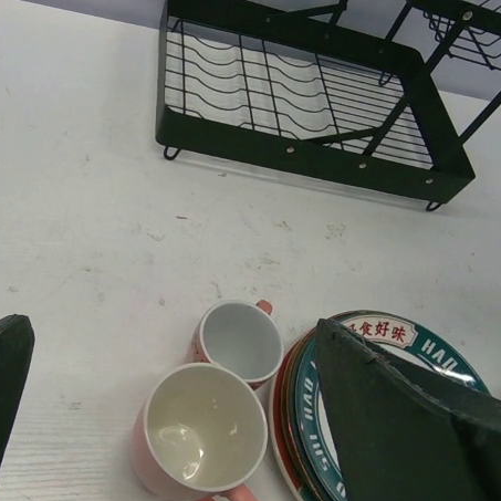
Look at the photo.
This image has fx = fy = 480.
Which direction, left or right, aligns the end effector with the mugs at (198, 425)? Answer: right
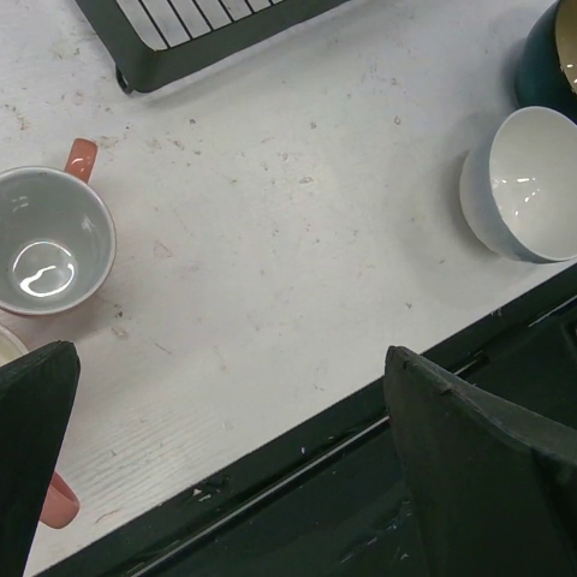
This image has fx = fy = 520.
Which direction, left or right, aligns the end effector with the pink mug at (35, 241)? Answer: left
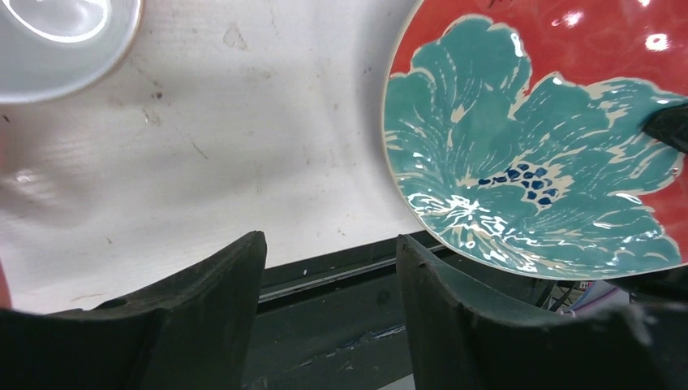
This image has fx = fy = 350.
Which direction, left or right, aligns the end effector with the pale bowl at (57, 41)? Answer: left
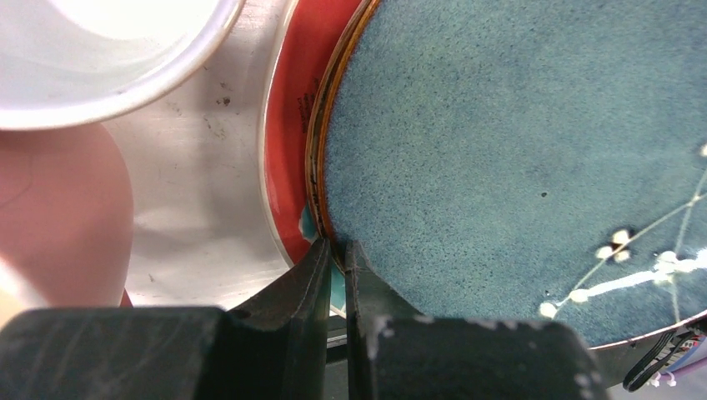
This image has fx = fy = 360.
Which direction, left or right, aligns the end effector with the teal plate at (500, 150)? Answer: right
